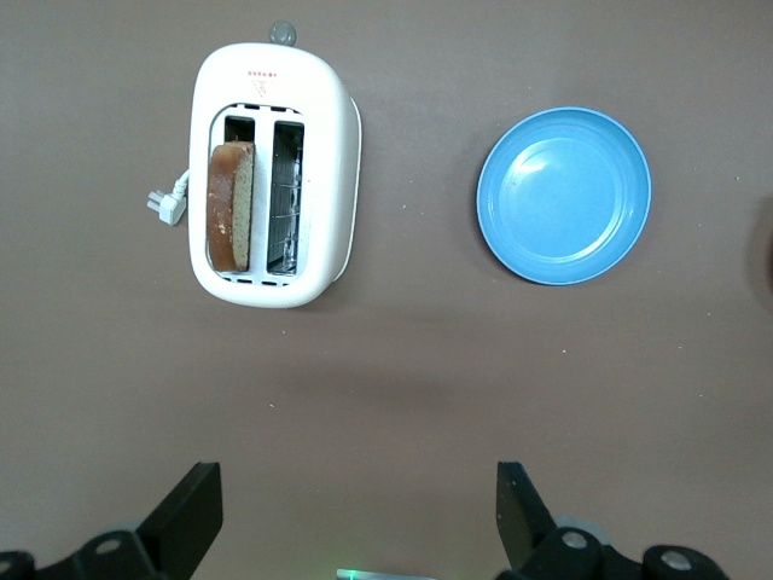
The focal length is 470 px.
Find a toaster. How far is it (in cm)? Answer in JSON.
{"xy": [274, 109], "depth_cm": 38.7}
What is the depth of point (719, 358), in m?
0.588
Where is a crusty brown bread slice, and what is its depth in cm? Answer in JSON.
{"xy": [230, 187], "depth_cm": 34.6}
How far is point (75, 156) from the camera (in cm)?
54.6
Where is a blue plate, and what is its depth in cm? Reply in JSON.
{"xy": [564, 187], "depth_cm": 54.2}
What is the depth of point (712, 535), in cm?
63.8
